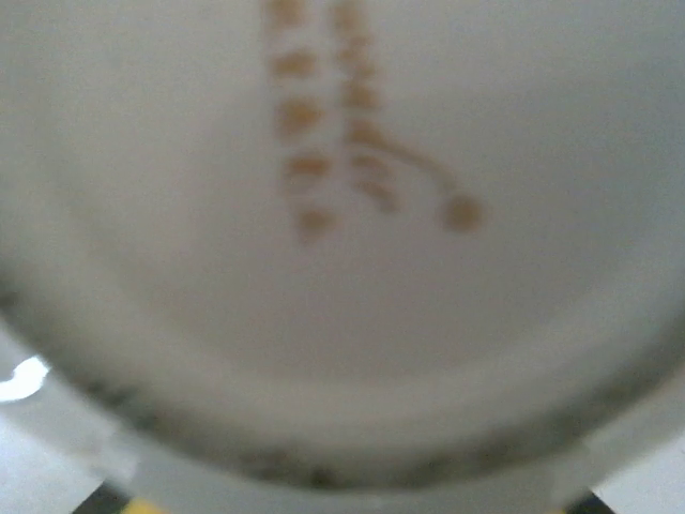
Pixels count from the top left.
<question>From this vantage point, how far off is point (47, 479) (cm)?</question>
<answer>approximately 61.3 cm</answer>
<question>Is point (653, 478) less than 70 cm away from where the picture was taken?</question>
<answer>yes</answer>
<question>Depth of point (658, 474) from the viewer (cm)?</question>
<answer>approximately 36.7 cm</answer>
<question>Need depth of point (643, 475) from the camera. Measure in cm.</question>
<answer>approximately 37.8 cm</answer>
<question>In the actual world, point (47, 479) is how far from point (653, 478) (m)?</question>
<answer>approximately 0.759 m</answer>
